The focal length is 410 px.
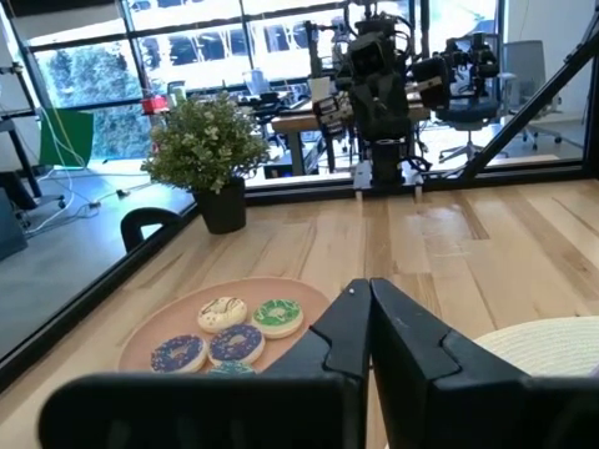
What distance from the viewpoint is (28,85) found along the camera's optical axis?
3.835 meters

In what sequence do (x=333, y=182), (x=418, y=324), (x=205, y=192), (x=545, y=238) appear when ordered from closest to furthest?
(x=418, y=324) → (x=545, y=238) → (x=205, y=192) → (x=333, y=182)

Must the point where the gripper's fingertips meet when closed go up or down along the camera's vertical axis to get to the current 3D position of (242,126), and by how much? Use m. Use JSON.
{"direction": "up", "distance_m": 0.170}

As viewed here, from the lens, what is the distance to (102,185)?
405.0 centimetres

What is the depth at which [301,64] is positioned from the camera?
12.294 feet

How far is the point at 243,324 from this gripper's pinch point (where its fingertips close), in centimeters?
31.5

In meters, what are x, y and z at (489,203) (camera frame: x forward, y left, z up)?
(0.642, -0.314, 0.034)

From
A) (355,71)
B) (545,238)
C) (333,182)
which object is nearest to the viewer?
(545,238)

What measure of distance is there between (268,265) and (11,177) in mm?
3962

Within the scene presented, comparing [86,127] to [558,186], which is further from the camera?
[86,127]

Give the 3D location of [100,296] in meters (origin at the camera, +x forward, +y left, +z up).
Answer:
(0.535, 0.251, -0.091)

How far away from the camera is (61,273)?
105.71 inches

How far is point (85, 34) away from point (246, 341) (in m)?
4.490

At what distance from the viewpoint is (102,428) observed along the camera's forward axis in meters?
0.038

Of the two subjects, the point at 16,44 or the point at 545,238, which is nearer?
the point at 545,238

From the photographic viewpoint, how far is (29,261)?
118.25 inches

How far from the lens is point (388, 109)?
52.0cm

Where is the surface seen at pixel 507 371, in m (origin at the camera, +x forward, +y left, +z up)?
(0.058, -0.031, -0.022)

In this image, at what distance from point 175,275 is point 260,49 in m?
3.606

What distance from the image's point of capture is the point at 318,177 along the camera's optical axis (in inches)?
33.43

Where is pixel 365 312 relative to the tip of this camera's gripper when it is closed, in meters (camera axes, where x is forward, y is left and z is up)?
(-0.026, 0.006, 0.002)

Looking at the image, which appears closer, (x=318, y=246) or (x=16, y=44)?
(x=318, y=246)

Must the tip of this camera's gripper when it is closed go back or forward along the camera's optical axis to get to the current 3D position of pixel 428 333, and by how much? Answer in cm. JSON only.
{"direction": "back", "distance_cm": 3.7}

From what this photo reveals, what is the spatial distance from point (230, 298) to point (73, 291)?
2.337 m

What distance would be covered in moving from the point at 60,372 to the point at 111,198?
3.883m

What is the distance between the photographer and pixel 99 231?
3.425m

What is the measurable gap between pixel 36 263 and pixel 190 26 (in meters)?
2.398
